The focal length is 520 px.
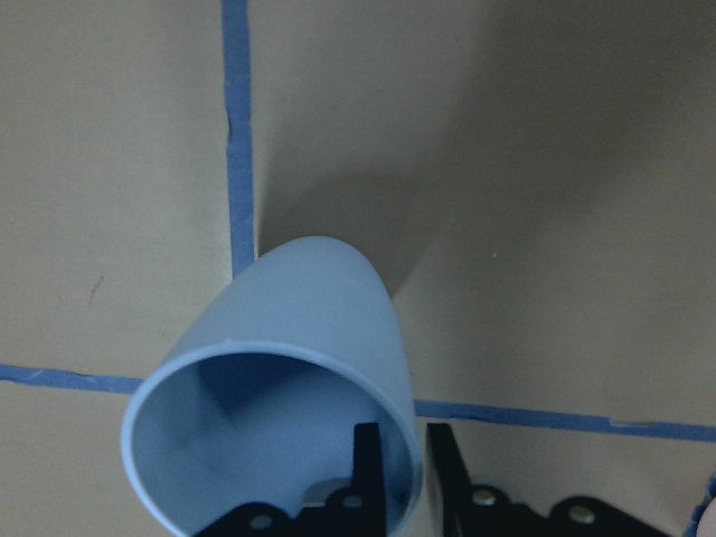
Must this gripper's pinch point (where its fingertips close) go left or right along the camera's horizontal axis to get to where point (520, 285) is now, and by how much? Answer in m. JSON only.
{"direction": "right", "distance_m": 0.057}

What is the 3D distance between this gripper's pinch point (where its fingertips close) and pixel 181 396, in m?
0.072

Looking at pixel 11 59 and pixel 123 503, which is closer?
pixel 11 59

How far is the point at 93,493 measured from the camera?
0.291 metres

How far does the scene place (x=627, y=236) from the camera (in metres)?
0.213

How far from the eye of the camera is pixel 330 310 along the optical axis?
149 mm

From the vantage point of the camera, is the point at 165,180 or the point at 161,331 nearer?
the point at 165,180

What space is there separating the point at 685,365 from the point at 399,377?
161 millimetres

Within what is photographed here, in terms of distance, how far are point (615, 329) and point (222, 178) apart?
183 millimetres

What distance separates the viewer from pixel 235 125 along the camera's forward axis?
20.3cm

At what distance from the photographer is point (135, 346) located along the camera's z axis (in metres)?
0.248

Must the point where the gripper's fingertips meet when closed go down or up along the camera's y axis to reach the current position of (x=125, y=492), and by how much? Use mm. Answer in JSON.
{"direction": "down", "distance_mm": 67}

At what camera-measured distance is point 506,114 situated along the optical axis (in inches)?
7.72

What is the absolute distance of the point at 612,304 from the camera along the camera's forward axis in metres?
0.226

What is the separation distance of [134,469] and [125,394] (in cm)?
13.5

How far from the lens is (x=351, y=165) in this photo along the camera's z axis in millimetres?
207

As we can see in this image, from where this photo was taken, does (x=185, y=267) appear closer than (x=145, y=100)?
No

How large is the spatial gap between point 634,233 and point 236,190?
165 millimetres

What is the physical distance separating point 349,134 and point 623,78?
102 millimetres

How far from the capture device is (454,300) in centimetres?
23.0

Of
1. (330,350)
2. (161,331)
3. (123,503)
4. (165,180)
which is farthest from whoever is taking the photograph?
(123,503)

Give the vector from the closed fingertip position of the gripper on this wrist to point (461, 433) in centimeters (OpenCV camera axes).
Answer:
(3.8, 2.4, 9.9)

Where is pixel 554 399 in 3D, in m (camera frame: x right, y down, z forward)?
(0.093, 0.062, 0.249)

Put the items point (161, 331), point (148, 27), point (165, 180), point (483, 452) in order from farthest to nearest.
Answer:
1. point (483, 452)
2. point (161, 331)
3. point (165, 180)
4. point (148, 27)

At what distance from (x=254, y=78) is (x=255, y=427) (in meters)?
0.129

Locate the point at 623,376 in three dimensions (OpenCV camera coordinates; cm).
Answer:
(12.2, 4.9, 24.1)

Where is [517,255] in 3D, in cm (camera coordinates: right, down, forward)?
(6.6, -0.6, 21.9)
